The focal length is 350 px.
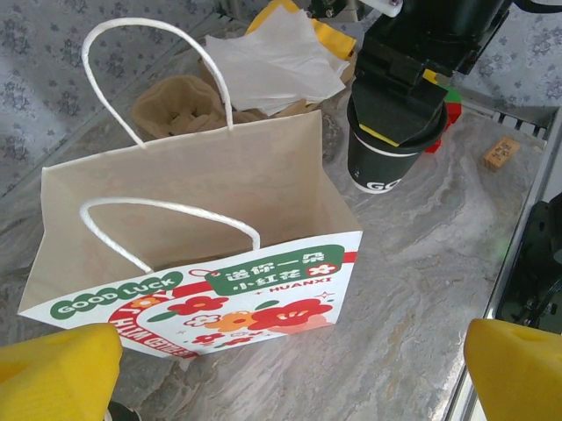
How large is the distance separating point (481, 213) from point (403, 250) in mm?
136

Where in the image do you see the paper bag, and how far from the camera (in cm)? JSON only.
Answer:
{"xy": [202, 184], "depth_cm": 31.2}

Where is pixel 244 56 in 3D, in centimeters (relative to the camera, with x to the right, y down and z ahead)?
(-7.5, -28.3, 62.8)

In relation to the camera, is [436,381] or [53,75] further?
[53,75]

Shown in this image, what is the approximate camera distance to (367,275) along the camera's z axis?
471 mm

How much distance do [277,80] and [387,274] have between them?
0.371 meters

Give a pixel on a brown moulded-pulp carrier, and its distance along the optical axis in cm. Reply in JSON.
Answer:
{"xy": [176, 105], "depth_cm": 49.1}

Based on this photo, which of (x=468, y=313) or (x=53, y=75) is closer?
(x=468, y=313)

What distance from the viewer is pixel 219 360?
42.8 cm

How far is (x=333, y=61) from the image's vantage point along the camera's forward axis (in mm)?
605

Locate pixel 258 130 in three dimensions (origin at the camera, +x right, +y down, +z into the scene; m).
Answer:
(-0.021, -0.062, 0.266)

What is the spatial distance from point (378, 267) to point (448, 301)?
98 mm

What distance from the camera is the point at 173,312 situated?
0.274m

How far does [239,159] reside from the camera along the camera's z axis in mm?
292

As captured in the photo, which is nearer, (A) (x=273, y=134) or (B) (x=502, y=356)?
(B) (x=502, y=356)

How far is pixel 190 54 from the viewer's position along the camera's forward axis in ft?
2.341

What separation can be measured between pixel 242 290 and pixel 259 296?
0.027m

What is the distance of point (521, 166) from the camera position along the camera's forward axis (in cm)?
54.3

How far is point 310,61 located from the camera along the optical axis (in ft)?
2.005
